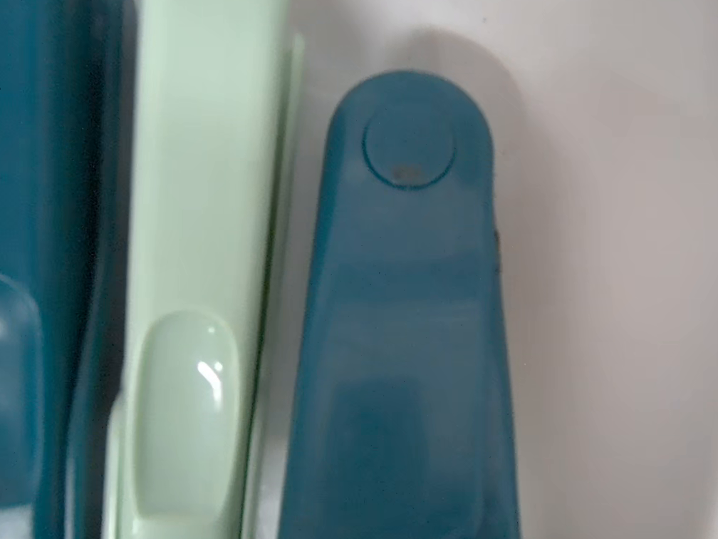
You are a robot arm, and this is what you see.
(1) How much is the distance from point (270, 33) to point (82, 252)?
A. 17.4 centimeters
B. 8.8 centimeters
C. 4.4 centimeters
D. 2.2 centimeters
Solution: C
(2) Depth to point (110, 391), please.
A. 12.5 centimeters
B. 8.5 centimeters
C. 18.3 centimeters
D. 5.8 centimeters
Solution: B
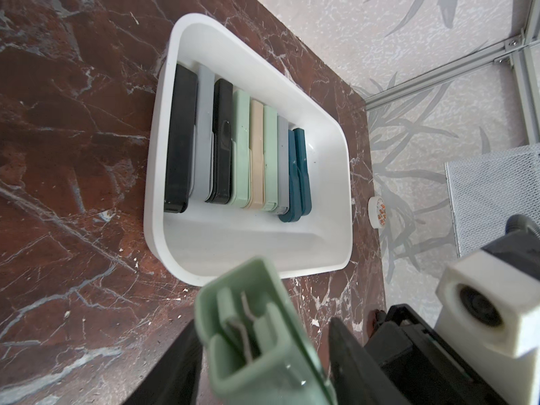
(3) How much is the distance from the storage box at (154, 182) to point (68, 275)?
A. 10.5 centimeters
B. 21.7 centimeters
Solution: A
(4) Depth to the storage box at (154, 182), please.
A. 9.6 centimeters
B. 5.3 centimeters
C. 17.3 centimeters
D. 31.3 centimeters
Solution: C
